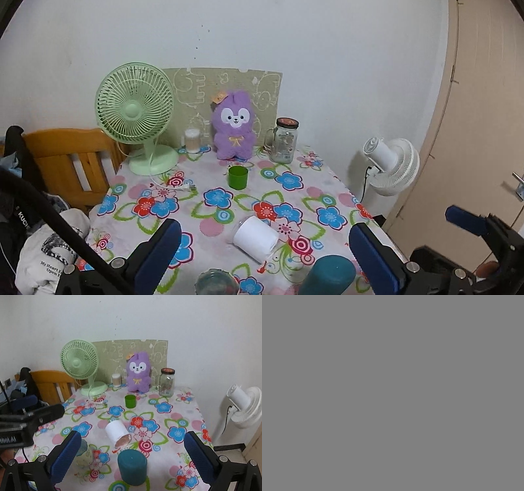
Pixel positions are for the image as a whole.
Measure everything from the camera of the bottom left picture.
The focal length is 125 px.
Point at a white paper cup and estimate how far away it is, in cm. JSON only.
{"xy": [118, 433], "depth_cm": 35.6}
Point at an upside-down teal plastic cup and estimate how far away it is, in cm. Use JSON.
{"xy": [132, 468], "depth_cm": 21.5}
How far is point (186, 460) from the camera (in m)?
0.316
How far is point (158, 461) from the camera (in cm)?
32.8
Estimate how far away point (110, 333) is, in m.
0.663
